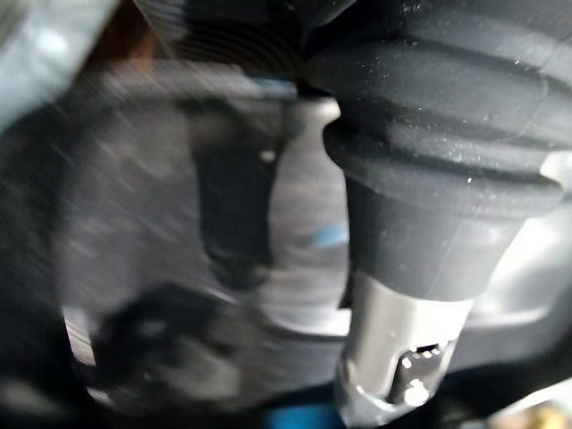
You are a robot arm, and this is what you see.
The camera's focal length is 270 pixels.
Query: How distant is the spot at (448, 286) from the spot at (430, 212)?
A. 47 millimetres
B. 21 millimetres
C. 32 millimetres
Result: B. 21 millimetres
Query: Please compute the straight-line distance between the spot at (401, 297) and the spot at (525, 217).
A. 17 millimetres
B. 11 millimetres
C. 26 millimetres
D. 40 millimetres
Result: D. 40 millimetres
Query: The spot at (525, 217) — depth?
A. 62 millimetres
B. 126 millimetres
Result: A. 62 millimetres
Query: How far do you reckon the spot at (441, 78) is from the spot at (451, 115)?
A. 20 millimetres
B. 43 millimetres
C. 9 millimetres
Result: C. 9 millimetres
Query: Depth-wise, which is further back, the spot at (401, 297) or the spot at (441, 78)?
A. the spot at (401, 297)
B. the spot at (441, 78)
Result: A. the spot at (401, 297)
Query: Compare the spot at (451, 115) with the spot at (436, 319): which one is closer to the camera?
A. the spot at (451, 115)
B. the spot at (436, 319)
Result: A. the spot at (451, 115)
